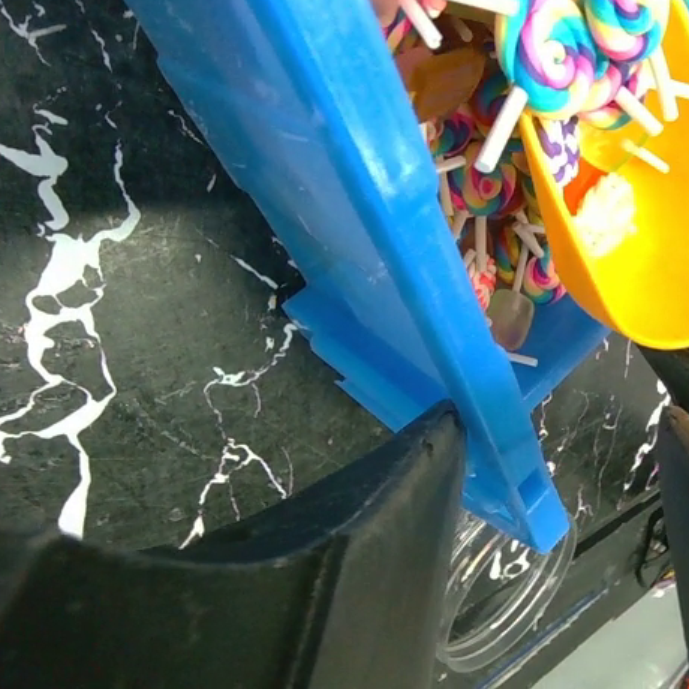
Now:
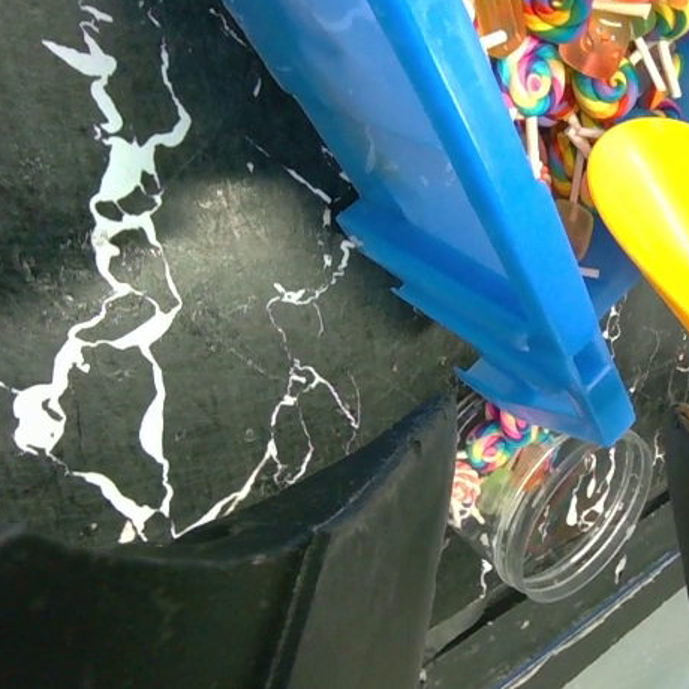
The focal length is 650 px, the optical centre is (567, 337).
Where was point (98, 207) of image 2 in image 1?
[35, 301]
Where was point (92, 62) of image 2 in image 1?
[41, 163]
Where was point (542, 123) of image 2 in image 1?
[491, 219]
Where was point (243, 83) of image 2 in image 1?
[197, 178]
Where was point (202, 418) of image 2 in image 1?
[128, 501]
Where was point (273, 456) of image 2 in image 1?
[199, 533]
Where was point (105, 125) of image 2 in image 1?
[50, 222]
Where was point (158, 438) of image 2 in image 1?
[78, 524]
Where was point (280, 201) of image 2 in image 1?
[227, 288]
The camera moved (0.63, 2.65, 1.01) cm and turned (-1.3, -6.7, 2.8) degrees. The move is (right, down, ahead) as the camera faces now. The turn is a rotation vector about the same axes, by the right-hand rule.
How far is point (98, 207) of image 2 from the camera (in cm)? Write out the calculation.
Same point in image 1: (35, 301)
Lens distortion: too large to triangulate
Estimated depth ≈ 16.3 cm
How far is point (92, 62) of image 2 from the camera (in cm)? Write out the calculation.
Same point in image 1: (41, 163)
Lens distortion: too large to triangulate
Estimated depth ≈ 15.1 cm
